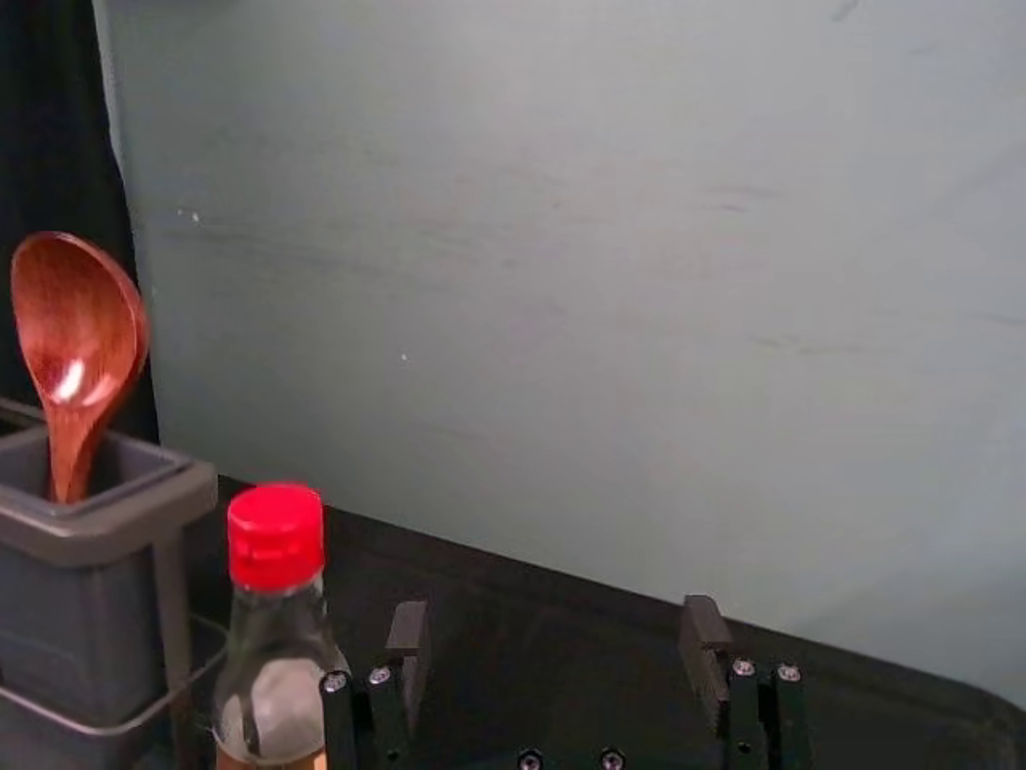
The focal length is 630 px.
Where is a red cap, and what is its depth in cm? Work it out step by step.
Pixel: (276, 520)
Endpoints: (274, 485), (277, 589)
Span in the image = √((277 − 274)² + (589 − 485)²) = 104 px
Physical span ≈ 3.3 cm
Distance from the camera = focal length × physical span / span in the image = 630 × 3.3 / 104 = 20.0 cm
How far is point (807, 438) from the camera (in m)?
0.677
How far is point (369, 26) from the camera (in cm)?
69.6
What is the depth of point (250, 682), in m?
0.211
